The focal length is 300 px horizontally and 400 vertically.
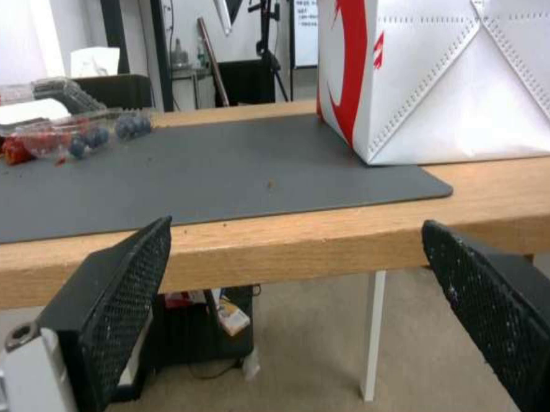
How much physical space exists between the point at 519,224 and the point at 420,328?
124.5 centimetres

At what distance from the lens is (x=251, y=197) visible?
24.1 centimetres

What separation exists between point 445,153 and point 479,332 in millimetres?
221

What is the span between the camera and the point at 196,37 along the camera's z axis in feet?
8.48

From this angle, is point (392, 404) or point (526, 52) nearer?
point (526, 52)

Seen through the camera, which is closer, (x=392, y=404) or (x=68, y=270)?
(x=68, y=270)

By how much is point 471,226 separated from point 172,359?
115.8cm

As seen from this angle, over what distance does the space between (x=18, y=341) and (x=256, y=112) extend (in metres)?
0.65

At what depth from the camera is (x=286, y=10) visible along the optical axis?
2472mm

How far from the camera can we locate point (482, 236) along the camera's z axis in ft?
0.60

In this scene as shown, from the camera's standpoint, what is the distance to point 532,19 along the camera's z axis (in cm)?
25.9

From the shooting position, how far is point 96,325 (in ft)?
0.23

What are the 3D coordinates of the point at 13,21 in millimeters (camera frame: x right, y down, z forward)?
(-616, -326, 695)

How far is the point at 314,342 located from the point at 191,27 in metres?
2.24

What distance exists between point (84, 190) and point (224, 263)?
19.2 cm

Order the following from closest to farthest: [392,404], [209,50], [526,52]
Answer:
[526,52] → [392,404] → [209,50]

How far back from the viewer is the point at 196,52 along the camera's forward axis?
8.556 feet

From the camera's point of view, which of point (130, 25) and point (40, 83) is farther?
point (130, 25)

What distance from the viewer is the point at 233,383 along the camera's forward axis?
1097mm

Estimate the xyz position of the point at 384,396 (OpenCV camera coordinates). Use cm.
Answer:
(38.1, 49.6, 103.5)

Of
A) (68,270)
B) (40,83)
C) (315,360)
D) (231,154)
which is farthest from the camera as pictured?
(315,360)

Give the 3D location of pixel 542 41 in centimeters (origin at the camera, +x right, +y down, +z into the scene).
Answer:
(23.1, -10.6, 26.2)

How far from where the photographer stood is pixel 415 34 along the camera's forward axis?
0.851 ft
